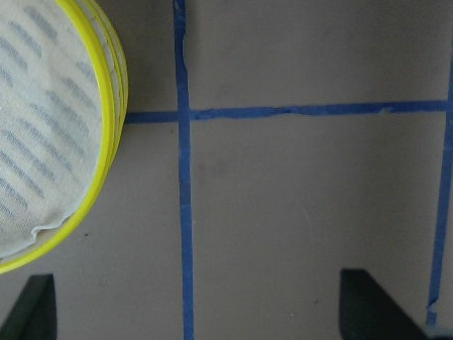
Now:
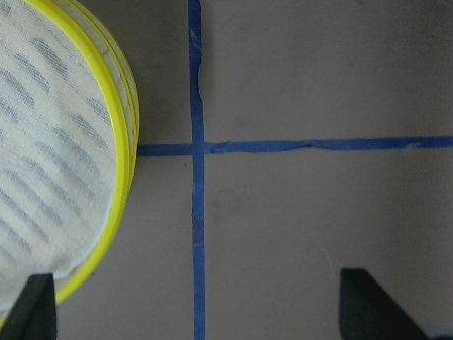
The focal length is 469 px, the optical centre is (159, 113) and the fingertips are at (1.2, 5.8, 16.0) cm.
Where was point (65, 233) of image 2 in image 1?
[57, 188]
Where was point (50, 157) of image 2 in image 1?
[43, 118]
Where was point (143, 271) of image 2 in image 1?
[134, 232]
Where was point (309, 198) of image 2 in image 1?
[289, 161]
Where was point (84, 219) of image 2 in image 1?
[75, 175]
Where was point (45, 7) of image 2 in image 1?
out of view
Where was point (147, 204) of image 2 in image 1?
[136, 167]
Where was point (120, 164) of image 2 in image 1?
[105, 123]
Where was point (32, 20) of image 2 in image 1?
out of view
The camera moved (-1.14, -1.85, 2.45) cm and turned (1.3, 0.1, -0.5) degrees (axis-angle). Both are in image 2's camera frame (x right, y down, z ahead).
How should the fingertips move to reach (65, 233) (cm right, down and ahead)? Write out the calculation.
In image 1: (57, 188)
Lens distortion: small
Corrected for the turn = (57, 188) rotated by (-1.3, -0.1, 0.5) degrees = (55, 198)
Shift in y = 198 - 233 = -35 px
Pixels from centre = 198 - 113 = 85 px
Depth = (focal length * move down - pixels from centre * move ahead) / shift = (469 * (-1.85) - 85 * 2.45) / (-35) = (-867.65 - 208.25) / (-35) = -1075.9 / (-35) = 30.7 cm
Right of the camera = (x - centre x) * depth / focal length = (65 - 159) * 30.7 / 469 = -6.2 cm
Down from the camera = (y - centre y) * depth / focal length = (233 - 113) * 30.7 / 469 = 7.9 cm
From the fingertips = (right, down, depth) - fingertips = (-6.2, 7.9, 30.7) - (1.2, 5.8, 16.0) = (-7.4, 2.1, 14.7) cm
Between the fingers? no
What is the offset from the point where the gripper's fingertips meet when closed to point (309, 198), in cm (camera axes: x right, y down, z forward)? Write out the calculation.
In image 1: (289, 161)
Lens distortion: small
Corrected for the turn = (289, 161) rotated by (-1.3, -0.1, 0.5) degrees = (288, 173)
Shift in y = 173 - 198 = -25 px
Pixels from centre = 173 - 113 = 60 px
Depth = (focal length * move down - pixels from centre * move ahead) / shift = (469 * (-1.85) - 60 * 2.45) / (-25) = (-867.65 - 147) / (-25) = -1014.65 / (-25) = 40.6 cm
Right of the camera = (x - centre x) * depth / focal length = (309 - 159) * 40.6 / 469 = 13.0 cm
Down from the camera = (y - centre y) * depth / focal length = (198 - 113) * 40.6 / 469 = 7.4 cm
From the fingertips = (right, down, depth) - fingertips = (13.0, 7.4, 40.6) - (1.2, 5.8, 16.0) = (11.8, 1.6, 24.6) cm
Between the fingers? no
